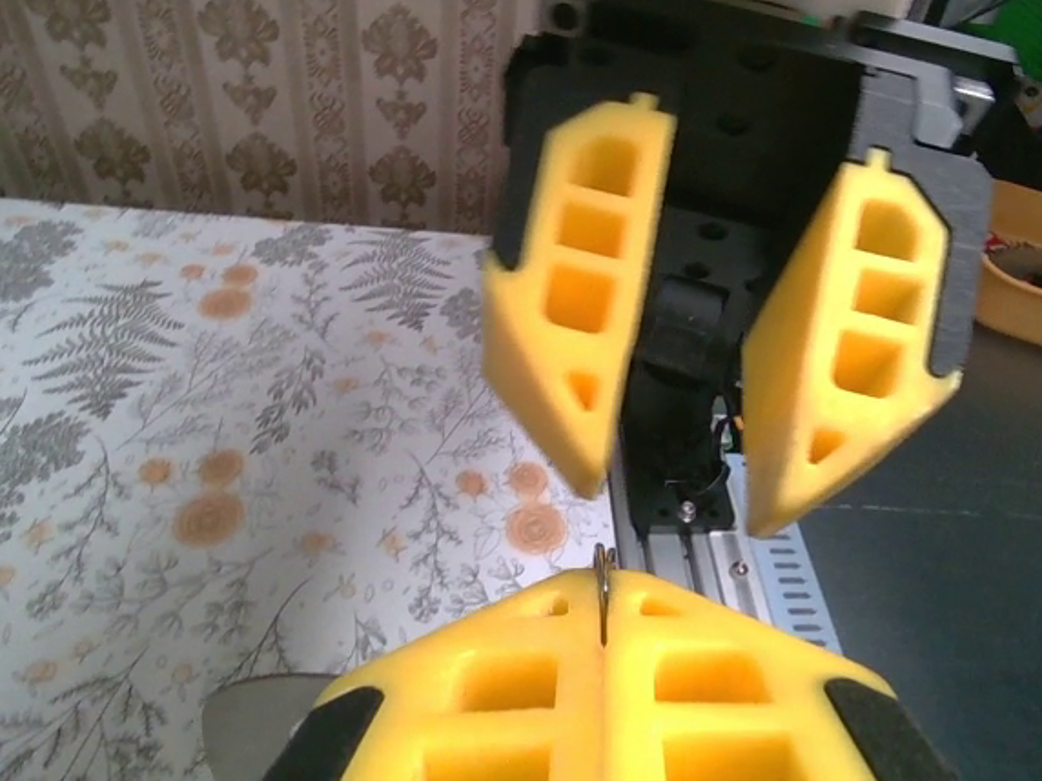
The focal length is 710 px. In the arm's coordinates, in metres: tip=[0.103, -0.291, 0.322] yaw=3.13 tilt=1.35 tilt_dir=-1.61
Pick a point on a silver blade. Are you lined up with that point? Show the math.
Silver blade: pixel (252, 716)
Where the gripper would land, going straight down: below the image
Gap right in the image ≈ -0.137 m
Gap up in the image ≈ 0.105 m
Image right, in the arm's axes = (cos(yaw), sin(yaw)) = (cos(3.13), sin(3.13)) = (-1.000, 0.012)
Image up, in the arm's axes = (-sin(yaw), cos(yaw)) = (-0.012, -1.000)
Move = gap right × image right + gap up × image up = -0.137 × (-1.000, 0.012) + 0.105 × (-0.012, -1.000) = (0.136, -0.107) m
Target = tip + move = (0.103, -0.291) + (0.136, -0.107) = (0.239, -0.398) m
Length of the move = √(0.136² + (-0.107)²) = 0.173 m
Lined up (within 0.02 m)? 0.173 ≥ 0.02, so no
